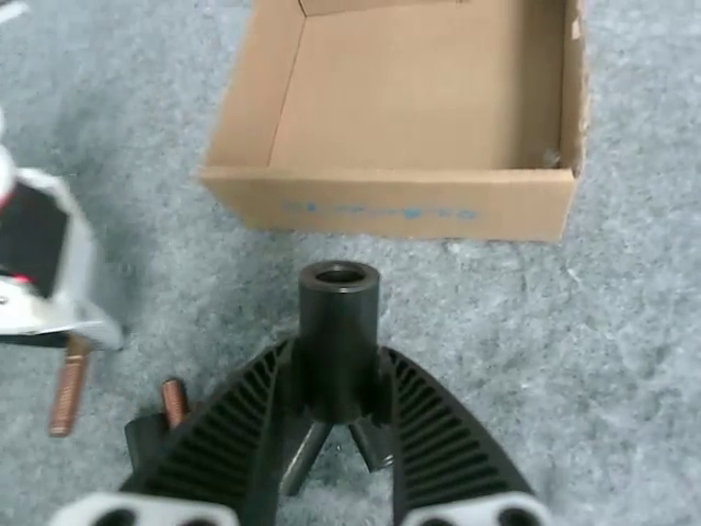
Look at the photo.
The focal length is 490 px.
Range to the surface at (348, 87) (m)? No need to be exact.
Looks like 0.27 metres.

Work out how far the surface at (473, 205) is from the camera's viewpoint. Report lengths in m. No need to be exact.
The surface at (473, 205) sits about 0.19 metres away.

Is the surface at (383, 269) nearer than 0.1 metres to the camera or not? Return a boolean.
false

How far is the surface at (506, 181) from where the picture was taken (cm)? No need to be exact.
17 centimetres.

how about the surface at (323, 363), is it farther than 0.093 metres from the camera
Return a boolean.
true

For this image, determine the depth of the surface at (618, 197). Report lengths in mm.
I'd say 212 millimetres.

